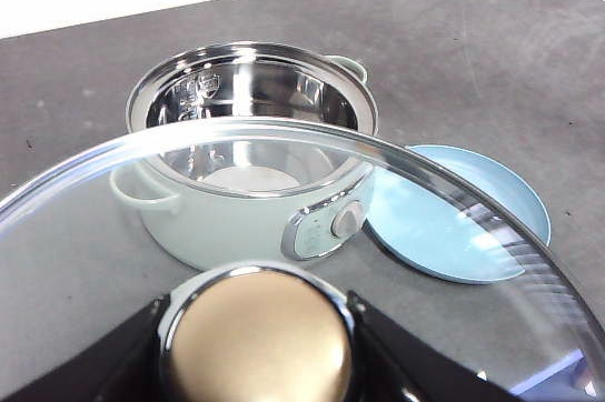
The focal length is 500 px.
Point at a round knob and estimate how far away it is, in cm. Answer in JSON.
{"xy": [349, 220], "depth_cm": 44.3}
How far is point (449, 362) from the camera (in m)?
0.094
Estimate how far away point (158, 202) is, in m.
0.412
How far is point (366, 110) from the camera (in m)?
0.490
